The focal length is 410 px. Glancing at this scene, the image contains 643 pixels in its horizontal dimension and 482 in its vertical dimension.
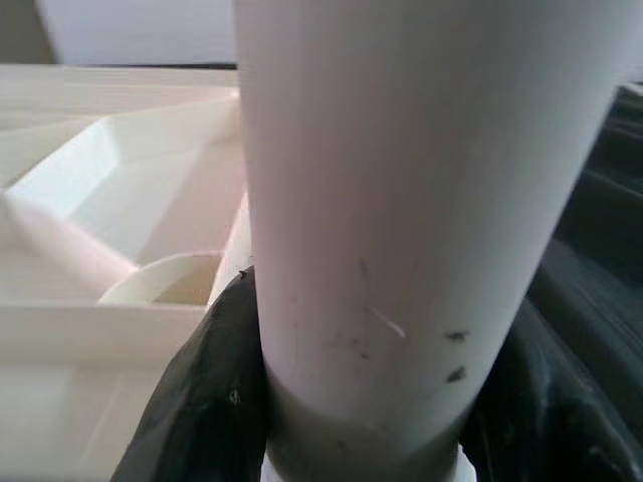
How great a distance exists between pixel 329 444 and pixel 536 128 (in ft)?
0.169

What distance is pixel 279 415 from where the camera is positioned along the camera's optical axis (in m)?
0.065

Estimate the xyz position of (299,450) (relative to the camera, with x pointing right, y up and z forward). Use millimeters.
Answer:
(-4, -35, 65)

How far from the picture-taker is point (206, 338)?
6.3cm

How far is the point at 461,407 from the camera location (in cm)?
6.0

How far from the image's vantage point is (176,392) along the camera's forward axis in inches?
2.27

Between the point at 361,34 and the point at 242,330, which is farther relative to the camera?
the point at 242,330

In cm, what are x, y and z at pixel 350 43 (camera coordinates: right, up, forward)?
(0.3, 2.0, 4.1)

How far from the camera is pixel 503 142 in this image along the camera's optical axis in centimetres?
4.3

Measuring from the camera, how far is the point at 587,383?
0.057 meters

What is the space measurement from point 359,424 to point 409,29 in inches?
1.98

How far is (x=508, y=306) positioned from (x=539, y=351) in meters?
0.011

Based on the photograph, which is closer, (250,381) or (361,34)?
(361,34)

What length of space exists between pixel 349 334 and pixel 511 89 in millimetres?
34

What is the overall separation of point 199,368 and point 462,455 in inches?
1.88

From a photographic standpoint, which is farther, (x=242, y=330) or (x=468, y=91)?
(x=242, y=330)

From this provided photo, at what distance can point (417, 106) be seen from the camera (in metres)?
0.041

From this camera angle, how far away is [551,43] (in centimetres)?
4.0

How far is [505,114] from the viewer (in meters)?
0.042

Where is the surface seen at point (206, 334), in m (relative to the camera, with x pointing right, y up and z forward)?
(-0.019, -0.016, 0.064)

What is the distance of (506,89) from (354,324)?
3.2 centimetres
